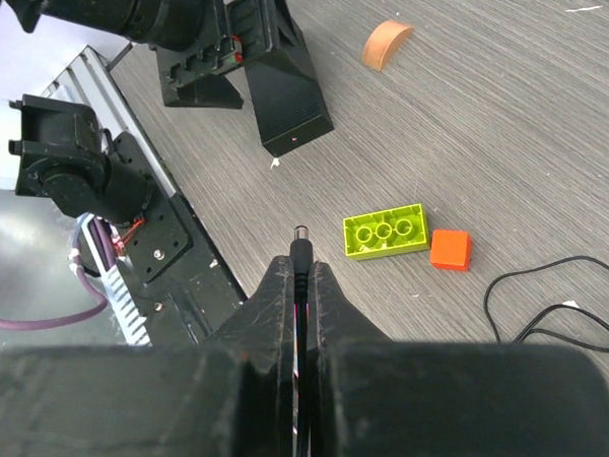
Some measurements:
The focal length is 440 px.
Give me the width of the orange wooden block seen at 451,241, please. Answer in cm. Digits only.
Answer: 2.7
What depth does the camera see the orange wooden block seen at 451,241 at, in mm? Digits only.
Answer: 315
